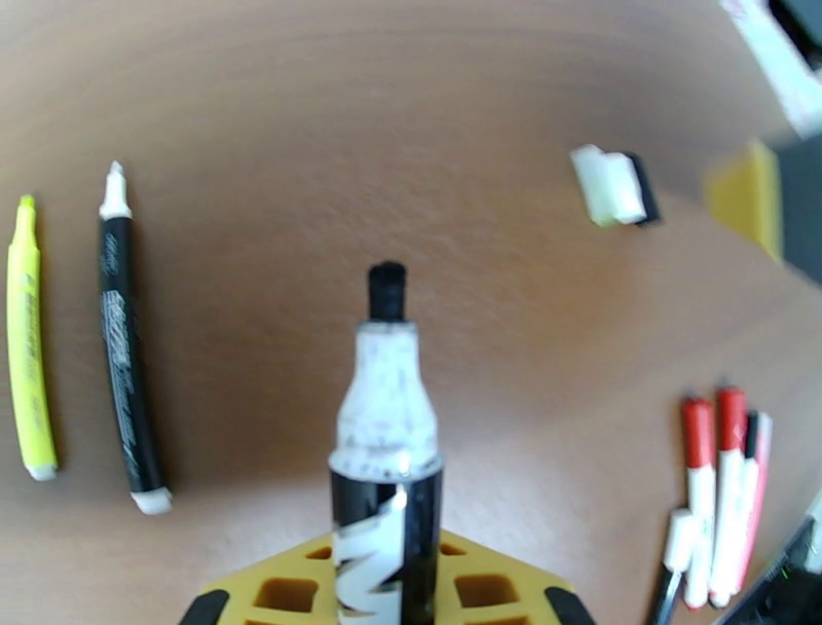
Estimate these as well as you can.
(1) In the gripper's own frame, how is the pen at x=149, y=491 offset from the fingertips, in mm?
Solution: left by 88 mm, then down by 26 mm, then forward by 29 mm
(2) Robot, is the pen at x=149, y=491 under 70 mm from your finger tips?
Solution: no
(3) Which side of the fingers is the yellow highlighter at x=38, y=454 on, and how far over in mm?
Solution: left by 141 mm
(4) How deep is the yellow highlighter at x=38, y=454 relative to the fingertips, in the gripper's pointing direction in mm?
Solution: 25 mm
